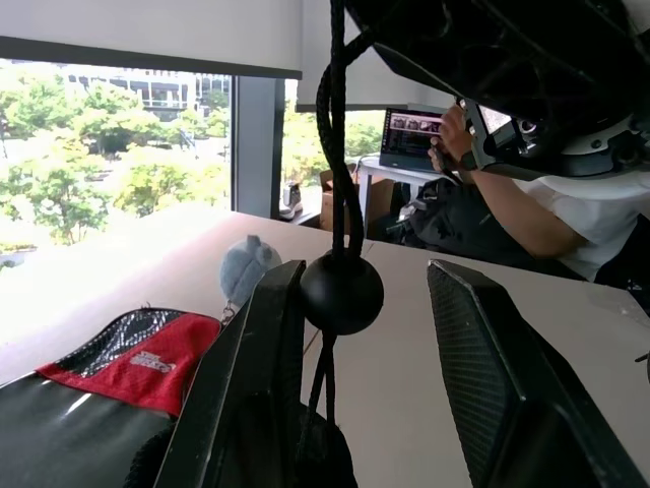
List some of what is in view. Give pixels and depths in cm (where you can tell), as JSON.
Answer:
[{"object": "small grey plush", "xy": [249, 266], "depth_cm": 40.7}, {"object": "person", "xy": [519, 203]}]

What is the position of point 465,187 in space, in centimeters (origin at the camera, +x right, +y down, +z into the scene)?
(31.7, -13.0, 90.9)

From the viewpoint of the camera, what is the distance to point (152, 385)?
0.293m

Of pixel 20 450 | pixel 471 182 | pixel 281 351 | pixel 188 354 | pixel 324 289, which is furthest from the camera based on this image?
pixel 471 182

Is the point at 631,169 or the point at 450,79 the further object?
the point at 631,169

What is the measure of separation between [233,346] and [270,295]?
15 mm

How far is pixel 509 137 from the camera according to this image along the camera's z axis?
110 millimetres

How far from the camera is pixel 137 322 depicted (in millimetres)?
357

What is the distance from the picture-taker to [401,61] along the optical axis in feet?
0.261

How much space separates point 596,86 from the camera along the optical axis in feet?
0.258

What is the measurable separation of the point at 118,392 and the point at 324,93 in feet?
0.933

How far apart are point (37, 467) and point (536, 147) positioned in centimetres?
30.0

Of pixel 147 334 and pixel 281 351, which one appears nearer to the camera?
pixel 281 351

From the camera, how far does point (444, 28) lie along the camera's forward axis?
0.225 feet

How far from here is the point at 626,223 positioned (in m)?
0.711

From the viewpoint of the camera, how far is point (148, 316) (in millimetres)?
368

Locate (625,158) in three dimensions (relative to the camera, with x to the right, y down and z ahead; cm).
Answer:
(7.7, -2.2, 10.1)
